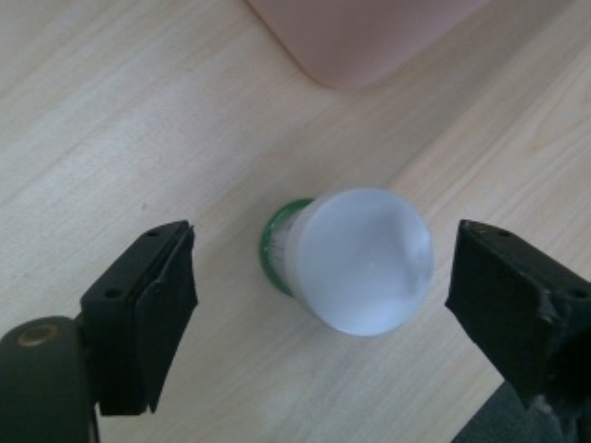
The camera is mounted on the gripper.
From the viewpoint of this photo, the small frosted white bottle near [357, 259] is 10.7 centimetres away.
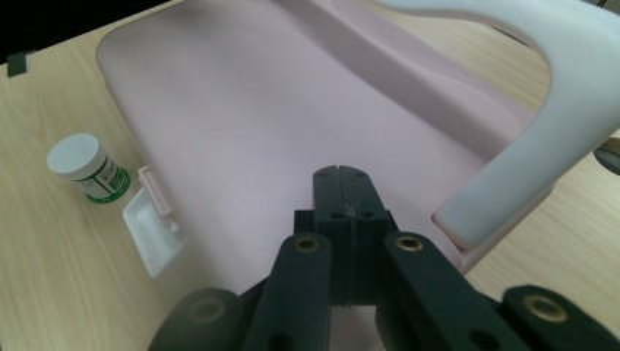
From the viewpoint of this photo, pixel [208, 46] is 16.3 centimetres away.
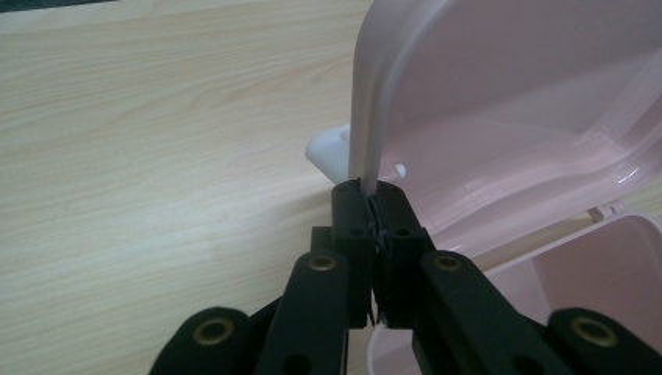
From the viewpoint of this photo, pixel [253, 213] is 30.1 centimetres away.
